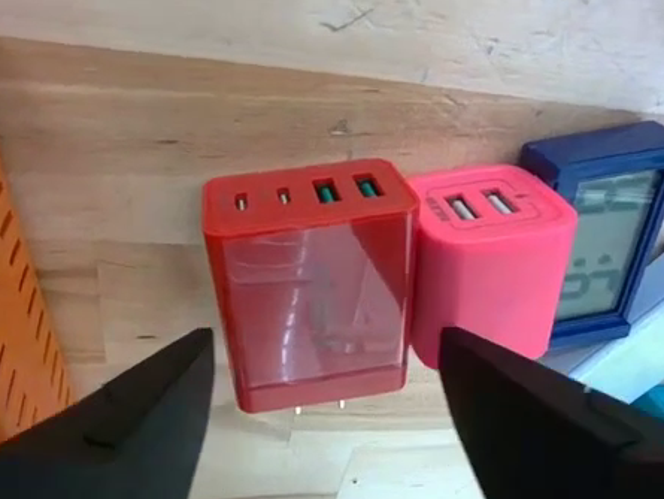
### If the red charger located at 309,292 should be pushed toward the navy clock, do the fingers go on its left or right side in the camera image?
Left

### Measured horizontally, which is nearer the left border of the photo: the red charger located at 309,292 or the pink charger located at 491,278?
The red charger

### If I'm looking into the lens and want the pink charger located at 491,278 moved next to the navy clock, do I move it to my left or right?
Left

